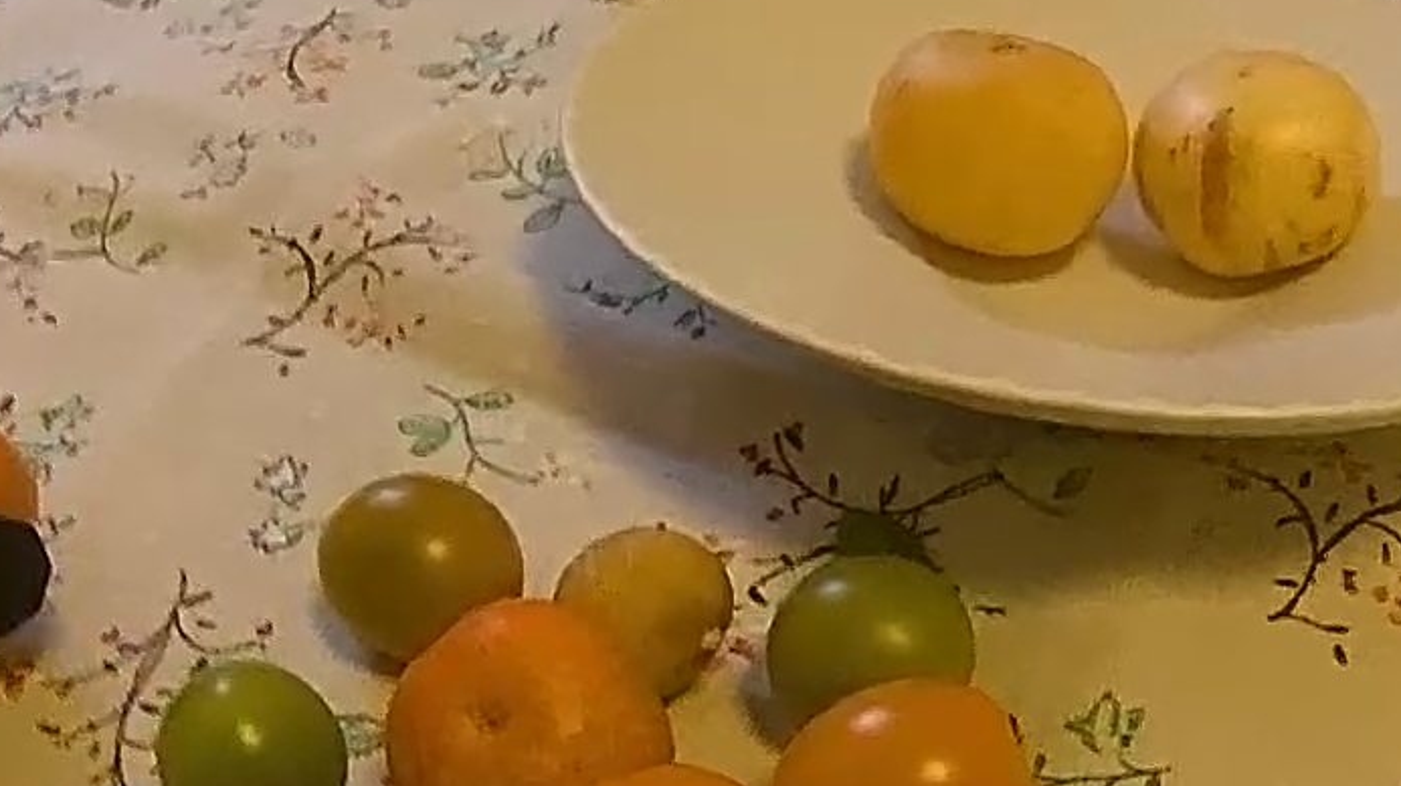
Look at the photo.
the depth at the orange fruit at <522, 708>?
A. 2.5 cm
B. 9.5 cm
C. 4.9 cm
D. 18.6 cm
D. 18.6 cm

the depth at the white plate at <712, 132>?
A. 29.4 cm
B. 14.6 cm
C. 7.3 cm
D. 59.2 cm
A. 29.4 cm

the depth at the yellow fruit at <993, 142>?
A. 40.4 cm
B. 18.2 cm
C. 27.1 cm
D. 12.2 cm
C. 27.1 cm

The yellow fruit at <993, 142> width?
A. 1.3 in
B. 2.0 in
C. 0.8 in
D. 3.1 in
B. 2.0 in

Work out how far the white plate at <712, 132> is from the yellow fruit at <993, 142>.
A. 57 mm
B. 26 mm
A. 57 mm

